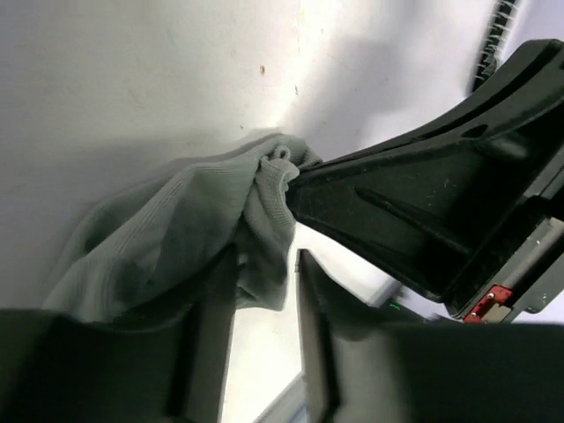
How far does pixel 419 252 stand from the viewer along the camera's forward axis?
14.2 cm

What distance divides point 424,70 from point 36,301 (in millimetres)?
290

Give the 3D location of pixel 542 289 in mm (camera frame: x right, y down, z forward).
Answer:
(90, 26, 117)

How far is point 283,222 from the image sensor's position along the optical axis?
143 mm

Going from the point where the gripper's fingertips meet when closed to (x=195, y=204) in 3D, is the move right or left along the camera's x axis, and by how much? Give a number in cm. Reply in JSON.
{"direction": "left", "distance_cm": 2.5}

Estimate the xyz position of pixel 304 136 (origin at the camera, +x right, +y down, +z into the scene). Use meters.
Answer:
(0.012, -0.039, 0.174)

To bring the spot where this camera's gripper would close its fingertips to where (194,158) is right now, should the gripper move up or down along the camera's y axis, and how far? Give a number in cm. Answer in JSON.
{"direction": "up", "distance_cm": 3.8}

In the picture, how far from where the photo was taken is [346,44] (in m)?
0.17

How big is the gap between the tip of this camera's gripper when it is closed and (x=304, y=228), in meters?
0.07

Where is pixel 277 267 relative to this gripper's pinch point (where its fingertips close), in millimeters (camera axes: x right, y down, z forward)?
(4, 6, 4)

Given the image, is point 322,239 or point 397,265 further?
point 322,239

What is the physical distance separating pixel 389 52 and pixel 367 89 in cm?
2.8

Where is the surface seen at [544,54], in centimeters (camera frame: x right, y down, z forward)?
(9.4, -5.7, 12.1)

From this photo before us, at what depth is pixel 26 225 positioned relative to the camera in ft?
0.29

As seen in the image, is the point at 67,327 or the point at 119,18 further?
the point at 119,18

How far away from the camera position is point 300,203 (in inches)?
5.63

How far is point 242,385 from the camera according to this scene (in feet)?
0.79

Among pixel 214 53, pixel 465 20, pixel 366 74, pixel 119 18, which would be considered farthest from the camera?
pixel 465 20

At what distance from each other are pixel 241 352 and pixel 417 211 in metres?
0.14

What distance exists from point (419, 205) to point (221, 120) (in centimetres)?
8.3

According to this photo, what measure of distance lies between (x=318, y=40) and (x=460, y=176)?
0.08 meters

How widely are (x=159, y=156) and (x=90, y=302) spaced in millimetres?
48

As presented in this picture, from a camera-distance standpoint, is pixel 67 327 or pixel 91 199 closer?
pixel 67 327

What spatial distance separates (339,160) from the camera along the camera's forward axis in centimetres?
14.4

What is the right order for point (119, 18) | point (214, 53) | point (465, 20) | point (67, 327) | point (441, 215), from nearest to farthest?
point (67, 327), point (119, 18), point (214, 53), point (441, 215), point (465, 20)

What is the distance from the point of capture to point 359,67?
19.0 cm

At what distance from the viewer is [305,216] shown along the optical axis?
14.5 cm
